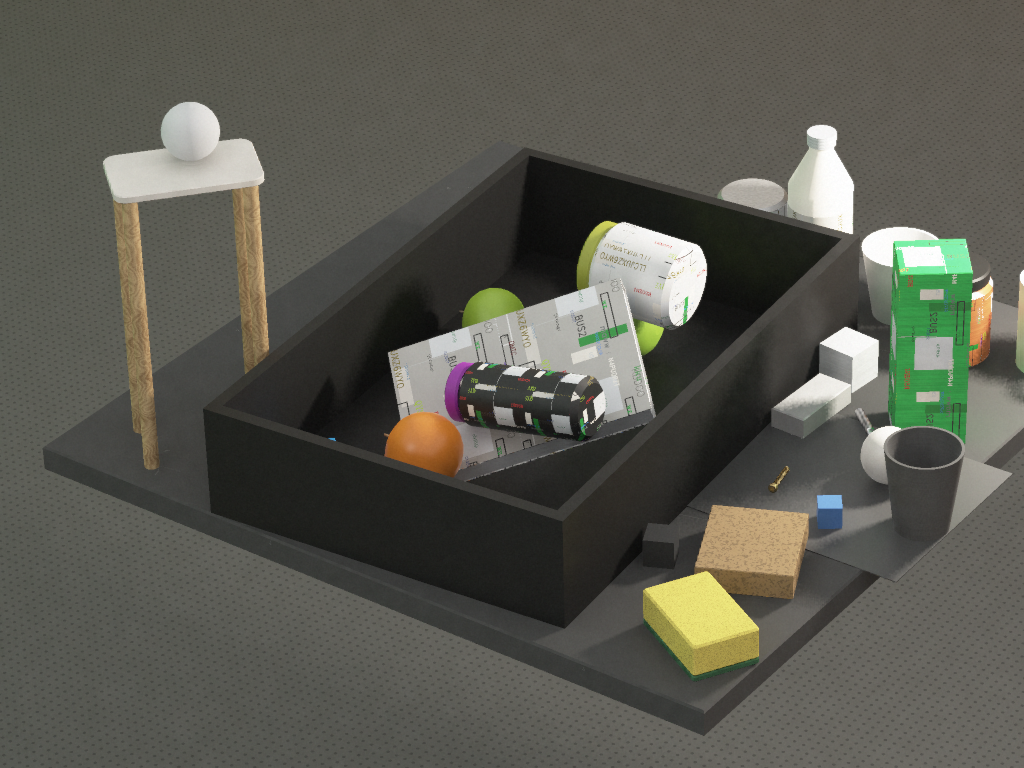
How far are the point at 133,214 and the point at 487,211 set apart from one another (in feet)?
1.685

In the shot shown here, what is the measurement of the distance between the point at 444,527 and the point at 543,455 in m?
0.191

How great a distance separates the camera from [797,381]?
13.048 feet

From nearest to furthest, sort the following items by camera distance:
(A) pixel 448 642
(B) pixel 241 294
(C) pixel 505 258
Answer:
1. (B) pixel 241 294
2. (C) pixel 505 258
3. (A) pixel 448 642

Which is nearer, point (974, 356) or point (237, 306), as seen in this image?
point (974, 356)

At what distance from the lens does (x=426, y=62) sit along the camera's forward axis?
6.530m

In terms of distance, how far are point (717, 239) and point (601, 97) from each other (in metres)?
2.328

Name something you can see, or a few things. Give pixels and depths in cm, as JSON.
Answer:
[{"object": "block", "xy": [829, 511], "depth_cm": 376.9}, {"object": "ball", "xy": [190, 131], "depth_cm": 375.5}]

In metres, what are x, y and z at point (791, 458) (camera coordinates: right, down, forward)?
(0.276, 0.074, 3.887)

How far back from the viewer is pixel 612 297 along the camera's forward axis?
3881 millimetres

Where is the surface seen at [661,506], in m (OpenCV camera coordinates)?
(0.143, 0.117, 3.768)

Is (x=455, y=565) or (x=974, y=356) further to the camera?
(x=974, y=356)

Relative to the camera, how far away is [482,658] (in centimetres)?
508.9

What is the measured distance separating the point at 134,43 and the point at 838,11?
1.190 metres

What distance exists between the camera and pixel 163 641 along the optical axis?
16.856 ft

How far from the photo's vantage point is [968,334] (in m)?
3.833

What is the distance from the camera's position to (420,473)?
12.012 ft

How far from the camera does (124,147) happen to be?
20.673ft
